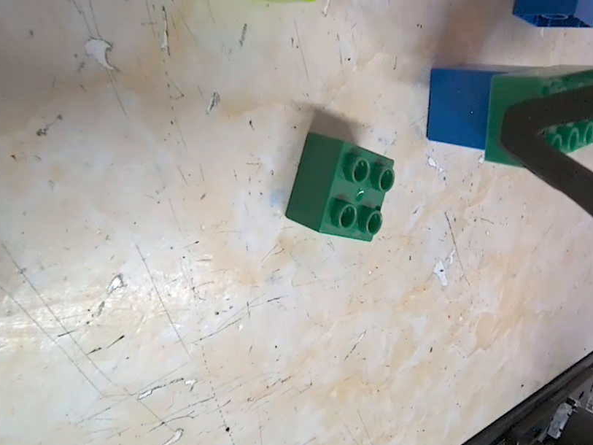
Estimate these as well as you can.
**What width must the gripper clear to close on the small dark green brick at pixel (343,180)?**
3cm

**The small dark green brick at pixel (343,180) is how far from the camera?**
17cm

